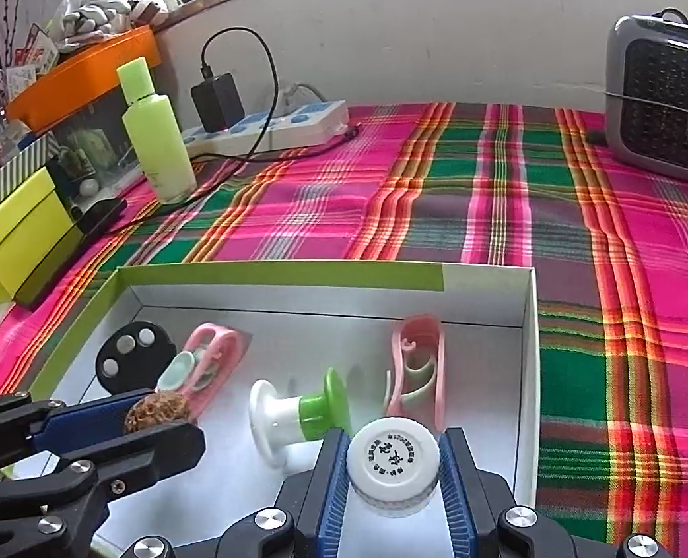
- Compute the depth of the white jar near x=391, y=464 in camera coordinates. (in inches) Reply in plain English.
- The white jar near x=391, y=464 lies at roughly 4.0 inches from the camera.
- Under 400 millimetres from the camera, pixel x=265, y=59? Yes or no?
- No.
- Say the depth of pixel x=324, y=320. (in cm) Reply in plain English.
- The camera sees pixel x=324, y=320 at a depth of 20.0 centimetres.
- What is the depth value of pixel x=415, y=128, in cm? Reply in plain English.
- Pixel x=415, y=128 has a depth from the camera of 38.7 centimetres.
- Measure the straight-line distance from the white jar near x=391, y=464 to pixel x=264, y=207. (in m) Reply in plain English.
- The 3D distance between the white jar near x=391, y=464 and pixel x=264, y=207 comes to 0.250 metres.
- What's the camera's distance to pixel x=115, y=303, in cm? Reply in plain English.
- The distance from the camera to pixel x=115, y=303 is 23.2 centimetres.
